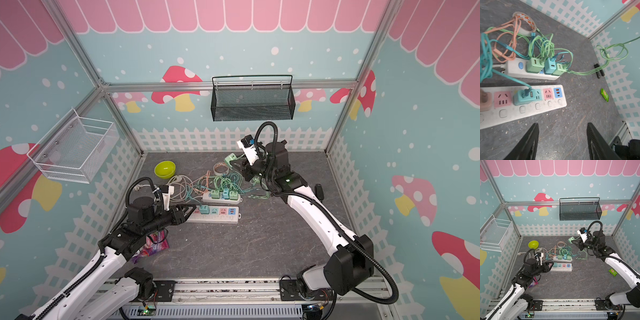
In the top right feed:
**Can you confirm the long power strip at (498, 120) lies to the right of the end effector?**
No

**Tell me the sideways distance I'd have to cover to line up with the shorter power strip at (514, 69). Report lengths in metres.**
Looks like 0.13 m to the left.

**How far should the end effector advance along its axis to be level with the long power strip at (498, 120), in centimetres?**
7 cm ahead.

